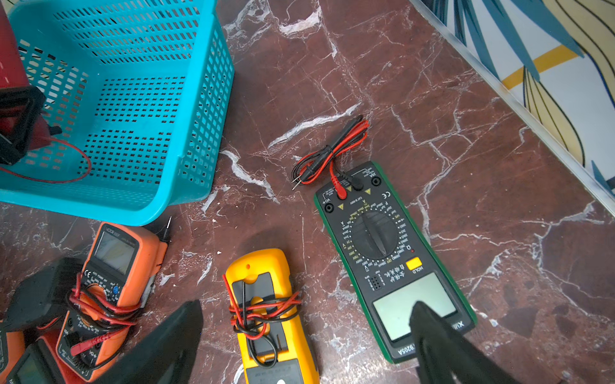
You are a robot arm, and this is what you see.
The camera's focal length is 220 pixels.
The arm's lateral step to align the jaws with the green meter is 90 mm right.
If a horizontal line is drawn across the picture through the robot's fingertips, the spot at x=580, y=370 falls below it.
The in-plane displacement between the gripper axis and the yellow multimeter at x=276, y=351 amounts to 26 mm left and 134 mm down.
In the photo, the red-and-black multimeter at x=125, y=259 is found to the left of the gripper.
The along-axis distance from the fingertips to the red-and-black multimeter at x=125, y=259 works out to 136 mm.
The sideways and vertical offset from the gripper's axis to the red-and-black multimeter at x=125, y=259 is 219 mm left and 102 mm down.
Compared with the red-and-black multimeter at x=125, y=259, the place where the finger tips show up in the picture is lower.
